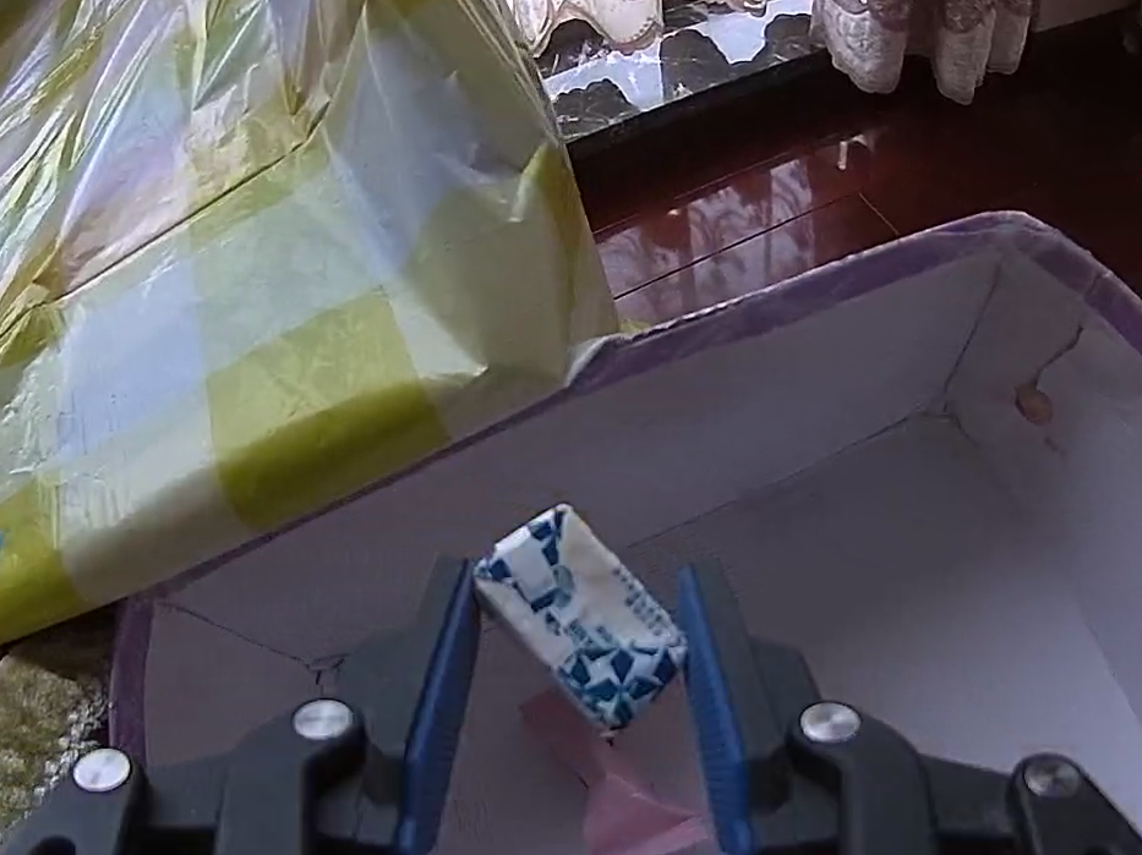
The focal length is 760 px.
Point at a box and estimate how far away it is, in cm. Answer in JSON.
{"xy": [954, 470], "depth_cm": 27.4}
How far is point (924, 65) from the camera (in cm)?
105.0
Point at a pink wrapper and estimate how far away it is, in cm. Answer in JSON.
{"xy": [628, 823], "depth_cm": 20.0}
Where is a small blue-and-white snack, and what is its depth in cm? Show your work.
Position in the image: (573, 602)
Edges: (511, 534), (655, 696)
Size in pixels = sqrt((655 - 511)^2 + (696 - 534)^2) = 217 px
True size: about 3.4 cm
Distance from the camera = focal length * true size / size in pixels = 760 * 3.4 / 217 = 11.9 cm
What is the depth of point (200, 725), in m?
0.192
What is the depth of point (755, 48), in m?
1.065
